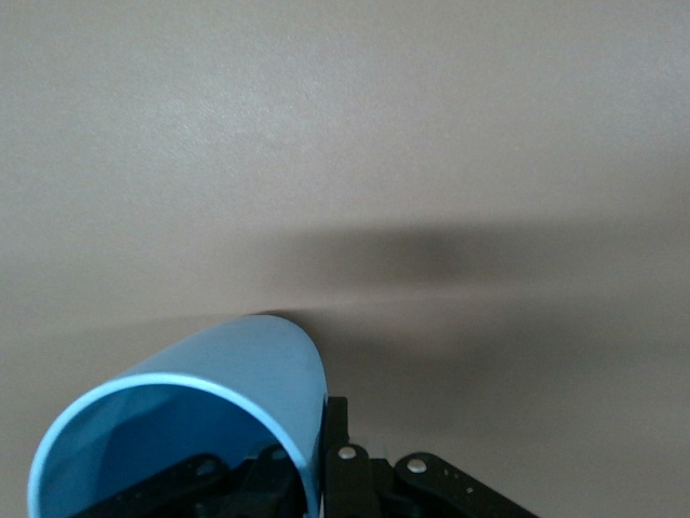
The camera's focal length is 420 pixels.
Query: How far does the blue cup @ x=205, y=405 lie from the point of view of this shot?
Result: Roughly 18.9 cm.
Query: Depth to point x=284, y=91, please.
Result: Roughly 17.9 cm.
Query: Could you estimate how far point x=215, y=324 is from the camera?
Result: Roughly 20.3 cm.
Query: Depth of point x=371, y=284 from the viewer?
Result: Roughly 19.8 cm.
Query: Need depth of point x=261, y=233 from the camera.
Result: Roughly 19.3 cm.
